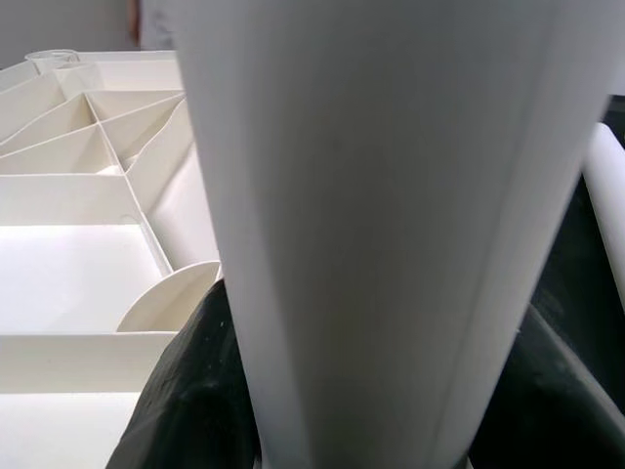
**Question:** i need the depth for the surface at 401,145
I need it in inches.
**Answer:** 1.8 in

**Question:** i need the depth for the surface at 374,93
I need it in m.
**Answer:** 0.044 m

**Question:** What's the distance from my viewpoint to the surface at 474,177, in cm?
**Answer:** 4.8 cm

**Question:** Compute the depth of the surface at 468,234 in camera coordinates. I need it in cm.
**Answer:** 5.1 cm

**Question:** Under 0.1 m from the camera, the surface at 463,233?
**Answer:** Yes

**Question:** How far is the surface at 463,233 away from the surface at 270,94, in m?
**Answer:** 0.030 m

